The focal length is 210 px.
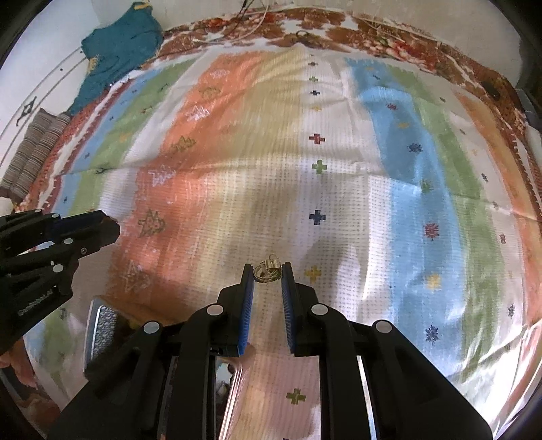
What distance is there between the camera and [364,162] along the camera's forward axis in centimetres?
21.8

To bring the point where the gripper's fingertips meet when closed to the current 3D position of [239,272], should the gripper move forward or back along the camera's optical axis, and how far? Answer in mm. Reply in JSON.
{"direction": "forward", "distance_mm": 63}

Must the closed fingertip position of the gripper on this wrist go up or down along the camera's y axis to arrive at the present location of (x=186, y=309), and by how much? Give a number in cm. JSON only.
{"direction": "down", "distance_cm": 5.0}

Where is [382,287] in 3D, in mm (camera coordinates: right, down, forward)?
(107, 63, 172)

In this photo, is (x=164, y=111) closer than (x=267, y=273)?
No

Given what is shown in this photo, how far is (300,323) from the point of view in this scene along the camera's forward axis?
7.4cm

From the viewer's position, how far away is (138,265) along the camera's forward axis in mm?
197

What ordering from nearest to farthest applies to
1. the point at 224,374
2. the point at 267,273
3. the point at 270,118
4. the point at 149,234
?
the point at 267,273 → the point at 224,374 → the point at 149,234 → the point at 270,118

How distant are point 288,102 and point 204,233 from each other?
229 millimetres

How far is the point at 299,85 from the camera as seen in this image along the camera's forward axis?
0.300m

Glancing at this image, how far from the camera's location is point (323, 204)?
20.8cm

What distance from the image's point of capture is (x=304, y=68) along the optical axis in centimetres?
32.2

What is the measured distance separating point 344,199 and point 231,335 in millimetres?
175

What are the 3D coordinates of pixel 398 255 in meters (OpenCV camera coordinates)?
(0.129, 0.034, 0.181)

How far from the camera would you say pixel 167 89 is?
342 mm

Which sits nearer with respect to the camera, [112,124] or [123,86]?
[112,124]

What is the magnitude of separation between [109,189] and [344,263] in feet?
1.037

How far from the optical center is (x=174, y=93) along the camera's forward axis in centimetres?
32.9

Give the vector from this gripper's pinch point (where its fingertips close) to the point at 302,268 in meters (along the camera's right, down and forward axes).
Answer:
(0.028, 0.006, 0.056)

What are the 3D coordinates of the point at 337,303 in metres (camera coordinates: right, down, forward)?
(0.059, 0.072, 0.167)

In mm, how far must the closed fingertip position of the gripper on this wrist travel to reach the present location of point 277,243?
71

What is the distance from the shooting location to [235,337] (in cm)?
6.7

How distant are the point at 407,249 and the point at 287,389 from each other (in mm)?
178

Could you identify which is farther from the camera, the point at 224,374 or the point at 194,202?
the point at 194,202

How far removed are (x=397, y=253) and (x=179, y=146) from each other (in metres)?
0.311

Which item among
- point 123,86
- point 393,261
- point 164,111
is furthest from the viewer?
point 123,86

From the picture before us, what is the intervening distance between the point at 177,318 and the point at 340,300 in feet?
0.514
